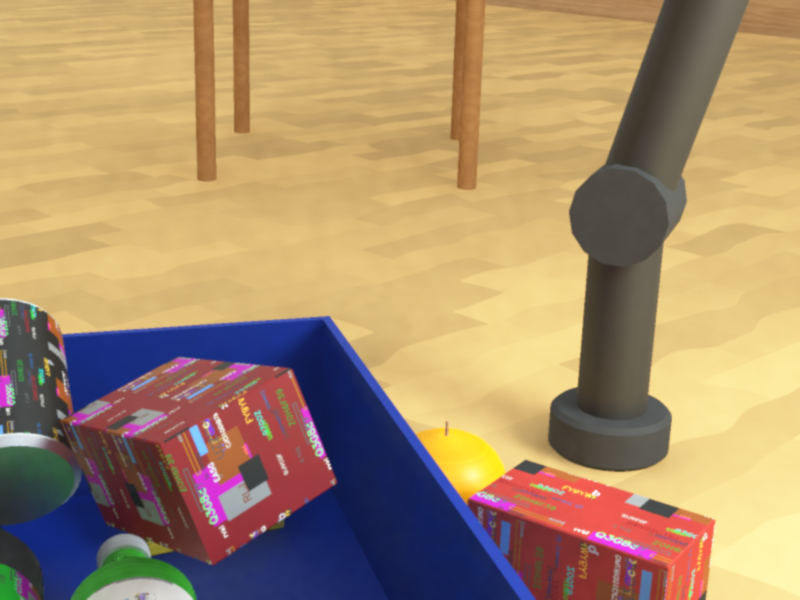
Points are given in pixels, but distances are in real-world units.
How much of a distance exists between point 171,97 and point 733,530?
73.91 inches

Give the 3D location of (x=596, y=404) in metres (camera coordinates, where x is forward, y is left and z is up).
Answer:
(0.914, -0.147, -0.078)

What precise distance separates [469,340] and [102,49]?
2.285 meters

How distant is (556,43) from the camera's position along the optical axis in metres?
3.631

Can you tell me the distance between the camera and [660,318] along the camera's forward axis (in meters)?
1.249

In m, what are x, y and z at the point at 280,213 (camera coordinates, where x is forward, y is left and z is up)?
(1.611, 0.157, 0.114)

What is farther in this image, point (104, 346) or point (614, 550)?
point (104, 346)

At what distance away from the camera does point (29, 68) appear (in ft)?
9.223

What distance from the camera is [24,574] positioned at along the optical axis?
62.8 centimetres

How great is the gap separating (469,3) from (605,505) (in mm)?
1142

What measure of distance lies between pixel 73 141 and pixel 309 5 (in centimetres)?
272.9

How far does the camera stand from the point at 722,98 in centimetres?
269.1

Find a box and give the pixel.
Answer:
(200, 454)

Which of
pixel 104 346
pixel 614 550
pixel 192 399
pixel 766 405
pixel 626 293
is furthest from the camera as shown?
pixel 766 405

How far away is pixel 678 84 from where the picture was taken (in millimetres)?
826

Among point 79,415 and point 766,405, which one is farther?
point 766,405

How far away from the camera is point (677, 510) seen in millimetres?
677

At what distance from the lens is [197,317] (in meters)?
1.209
